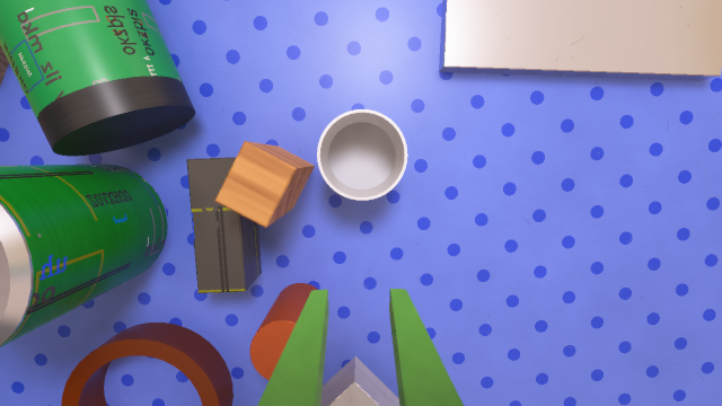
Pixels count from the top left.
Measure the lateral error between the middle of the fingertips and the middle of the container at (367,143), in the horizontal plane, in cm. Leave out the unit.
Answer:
4.2
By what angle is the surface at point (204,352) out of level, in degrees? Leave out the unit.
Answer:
90
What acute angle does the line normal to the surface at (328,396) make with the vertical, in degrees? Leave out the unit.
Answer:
89
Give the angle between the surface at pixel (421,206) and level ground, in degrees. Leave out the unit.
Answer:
0
